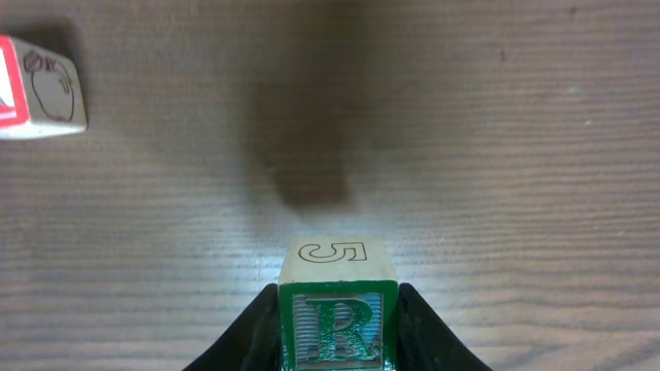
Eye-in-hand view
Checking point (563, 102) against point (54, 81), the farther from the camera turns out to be point (563, 102).
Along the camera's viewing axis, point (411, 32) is 148 mm out.
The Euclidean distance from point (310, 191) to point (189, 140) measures 58 mm.
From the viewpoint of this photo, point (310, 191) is 153 mm away.
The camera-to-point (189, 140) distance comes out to 147 mm.
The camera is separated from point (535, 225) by 162 mm.
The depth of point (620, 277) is 168 mm.
